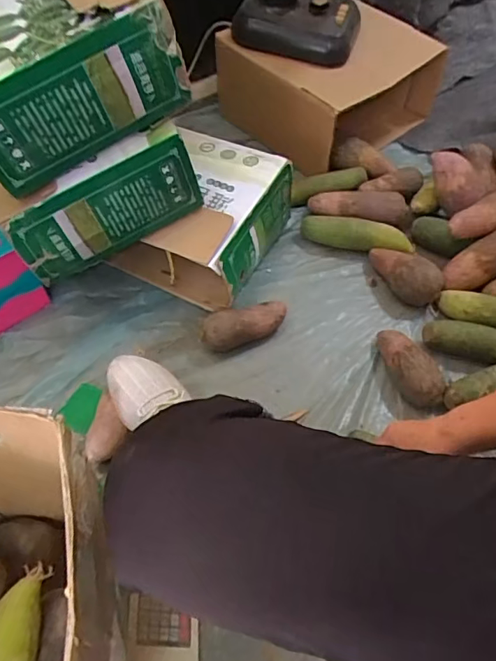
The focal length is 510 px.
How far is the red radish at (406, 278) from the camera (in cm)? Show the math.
Edge pixels: (368, 254), (441, 291)
Physical size ≈ 14.0 cm
Apparent size = √((441 - 368)² + (291 - 254)²) = 82 px
Distance = focal length × physical size / apparent size = 510 × 14.0 / 82 = 87.1 cm
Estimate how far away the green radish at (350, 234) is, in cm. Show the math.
Edge pixels: (300, 228), (411, 243)
Physical size ≈ 20.6 cm
Apparent size = √((411 - 300)² + (243 - 228)²) = 112 px
Distance = focal length × physical size / apparent size = 510 × 20.6 / 112 = 93.8 cm
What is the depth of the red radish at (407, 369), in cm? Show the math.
Edge pixels: (387, 329), (437, 408)
Physical size ≈ 14.1 cm
Apparent size = √((437 - 387)² + (408 - 329)²) = 93 px
Distance = focal length × physical size / apparent size = 510 × 14.1 / 93 = 77.3 cm
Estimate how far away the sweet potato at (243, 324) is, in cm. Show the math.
Edge pixels: (201, 332), (285, 317)
Physical size ≈ 13.6 cm
Apparent size = √((285 - 201)² + (332 - 317)²) = 85 px
Distance = focal length × physical size / apparent size = 510 × 13.6 / 85 = 81.6 cm
